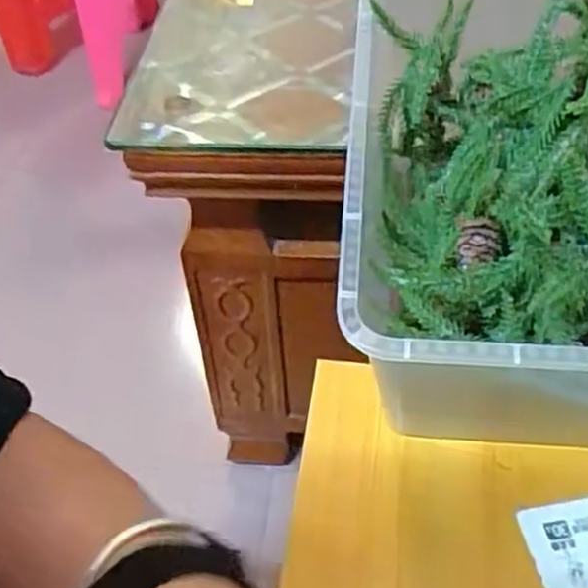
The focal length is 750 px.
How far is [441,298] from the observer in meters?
0.361

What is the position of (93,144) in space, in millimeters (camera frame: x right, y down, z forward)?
(-494, -370, 1845)

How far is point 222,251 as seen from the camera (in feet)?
2.292

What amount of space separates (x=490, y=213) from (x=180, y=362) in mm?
1718

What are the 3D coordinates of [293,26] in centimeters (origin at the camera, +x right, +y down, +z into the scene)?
(-0.1, -26.1, 72.5)

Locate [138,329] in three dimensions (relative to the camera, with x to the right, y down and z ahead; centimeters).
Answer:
(-42.0, 9.4, 202.2)

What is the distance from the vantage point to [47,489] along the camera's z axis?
31.6 centimetres

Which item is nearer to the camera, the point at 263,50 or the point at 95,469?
the point at 95,469

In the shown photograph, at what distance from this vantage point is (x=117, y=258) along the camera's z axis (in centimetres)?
195.0

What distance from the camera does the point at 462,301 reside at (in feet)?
1.210

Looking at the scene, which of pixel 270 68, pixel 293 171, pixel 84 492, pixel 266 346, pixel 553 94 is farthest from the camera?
pixel 266 346

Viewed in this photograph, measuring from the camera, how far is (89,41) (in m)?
1.699

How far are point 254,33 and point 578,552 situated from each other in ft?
1.802

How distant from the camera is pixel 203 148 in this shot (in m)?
0.587

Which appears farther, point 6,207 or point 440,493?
point 6,207

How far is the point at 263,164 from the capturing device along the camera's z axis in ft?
1.961

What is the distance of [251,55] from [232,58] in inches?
0.76

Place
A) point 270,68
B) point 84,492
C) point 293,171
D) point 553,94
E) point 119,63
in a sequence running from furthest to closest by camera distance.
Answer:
point 119,63
point 270,68
point 293,171
point 553,94
point 84,492

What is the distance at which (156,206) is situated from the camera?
1.825 m

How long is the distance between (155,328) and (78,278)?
24.5 centimetres

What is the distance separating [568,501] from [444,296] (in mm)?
140

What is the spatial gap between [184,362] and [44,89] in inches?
30.95

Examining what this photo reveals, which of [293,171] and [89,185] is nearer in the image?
[293,171]
